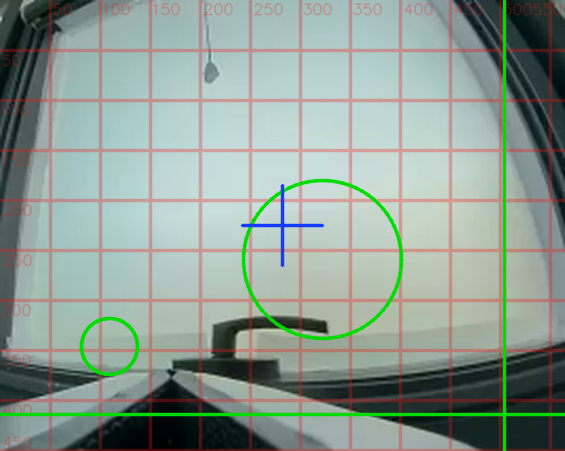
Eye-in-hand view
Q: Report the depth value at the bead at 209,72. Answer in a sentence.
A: From where the picture was taken, the bead at 209,72 is about 48.2 cm away.
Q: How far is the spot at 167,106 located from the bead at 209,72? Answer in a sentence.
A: The direct distance between the spot at 167,106 and the bead at 209,72 works out to 9.0 cm.
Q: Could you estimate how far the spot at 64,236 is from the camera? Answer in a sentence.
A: The range from the camera to the spot at 64,236 is 42.2 cm.
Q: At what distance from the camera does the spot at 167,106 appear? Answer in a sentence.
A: The range from the camera to the spot at 167,106 is 47.2 cm.
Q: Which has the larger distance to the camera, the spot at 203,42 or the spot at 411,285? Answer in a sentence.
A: Comparing the spot at 203,42 with the spot at 411,285, the object at greater depth is the spot at 203,42.
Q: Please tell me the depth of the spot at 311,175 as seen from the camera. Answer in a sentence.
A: The distance from the camera to the spot at 311,175 is 41.4 cm.
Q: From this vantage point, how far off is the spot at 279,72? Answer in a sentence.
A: The image puts the spot at 279,72 at a depth of 46.6 cm.
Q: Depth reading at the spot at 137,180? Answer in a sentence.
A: Relative to the camera, the spot at 137,180 sits at a depth of 43.7 cm.
